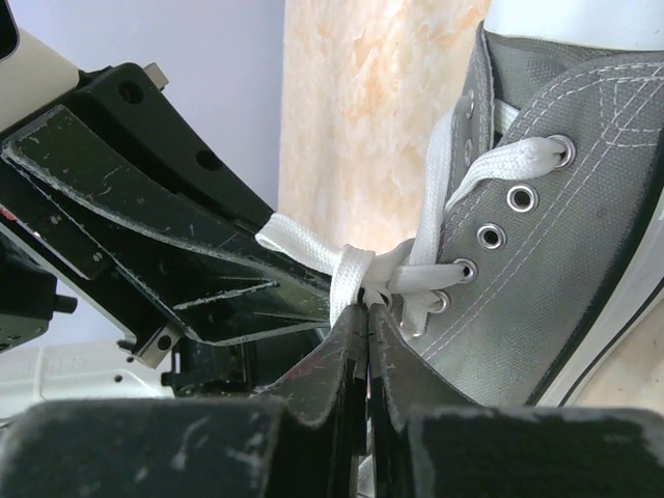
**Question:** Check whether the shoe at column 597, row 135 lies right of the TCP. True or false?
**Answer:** True

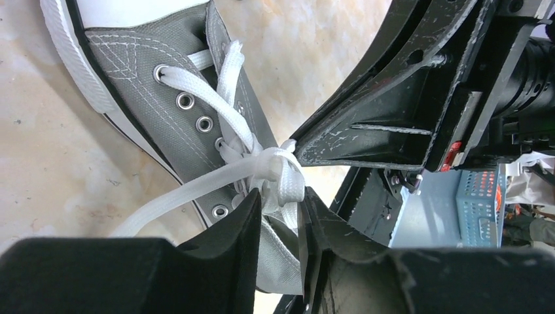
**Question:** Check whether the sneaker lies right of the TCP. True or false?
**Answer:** False

